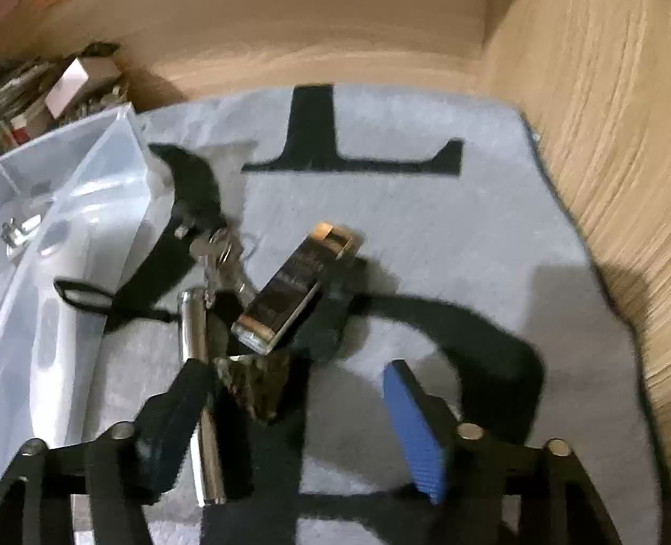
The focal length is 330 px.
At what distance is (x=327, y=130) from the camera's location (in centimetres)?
25.6

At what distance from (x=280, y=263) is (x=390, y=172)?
106 mm

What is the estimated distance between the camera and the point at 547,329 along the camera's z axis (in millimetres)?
151

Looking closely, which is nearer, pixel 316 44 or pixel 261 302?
pixel 261 302

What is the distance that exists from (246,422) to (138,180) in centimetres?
18.9

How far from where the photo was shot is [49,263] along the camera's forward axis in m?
0.14

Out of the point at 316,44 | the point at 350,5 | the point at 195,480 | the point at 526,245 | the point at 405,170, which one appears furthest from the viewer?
the point at 316,44

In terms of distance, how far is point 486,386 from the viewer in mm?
136

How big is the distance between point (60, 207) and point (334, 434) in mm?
165

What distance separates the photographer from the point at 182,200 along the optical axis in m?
0.21

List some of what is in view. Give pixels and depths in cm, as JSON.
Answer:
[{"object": "black strap", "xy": [132, 284], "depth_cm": 17.0}, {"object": "chrome cylinder", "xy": [193, 325], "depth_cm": 14.3}, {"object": "dark glossy rectangular box", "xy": [292, 295], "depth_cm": 15.7}]

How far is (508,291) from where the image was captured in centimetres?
16.5

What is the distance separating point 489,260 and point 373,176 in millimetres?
97

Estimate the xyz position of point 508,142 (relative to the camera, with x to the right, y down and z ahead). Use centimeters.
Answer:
(14.6, -10.7, 23.1)

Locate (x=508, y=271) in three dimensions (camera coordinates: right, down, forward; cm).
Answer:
(10.2, -0.1, 17.3)

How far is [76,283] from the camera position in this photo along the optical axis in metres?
0.14

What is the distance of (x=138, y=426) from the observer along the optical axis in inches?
2.57

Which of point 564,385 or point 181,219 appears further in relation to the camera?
point 181,219
